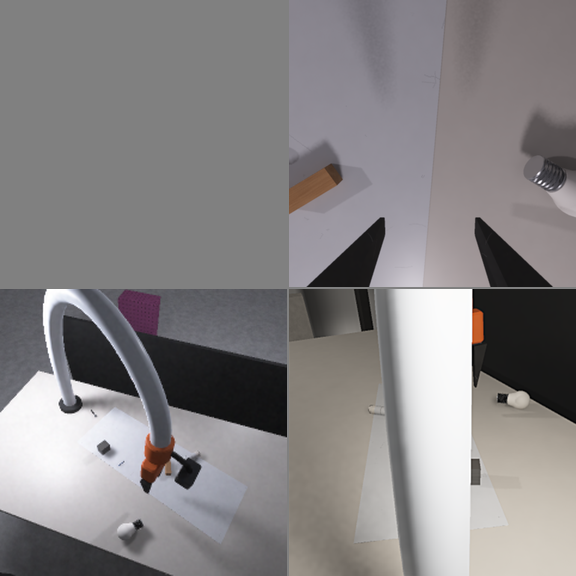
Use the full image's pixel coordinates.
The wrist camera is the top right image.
Input: Depth reading at the bulb at (553, 182), in centimetres?
Output: The bulb at (553, 182) sits about 18.6 cm away.
Input: Figure out the depth difference between the point at (544, 249) and the closer point at (406, 55)
Use centimetres.
Output: By about 4.5 cm.
Input: Estimate the camera's range to the block at (313, 187). Use centimetres.
Output: The block at (313, 187) sits about 18.4 cm away.
Input: Could you estimate how far the point at (417, 236) is from the camera, in centimetres?
Output: It's about 21.8 cm away.
Input: What's the distance to the point at (389, 16) from the camera position, in centimetres?
Output: Close to 18.4 cm.
Input: Using depth, how far is the block at (313, 187) from the point at (339, 214), in centimetres?
Output: Roughly 4.0 cm.
Input: If I'm looking through this camera, how far away is the point at (289, 194), in centimetres?
Output: Somewhere near 18.4 cm.
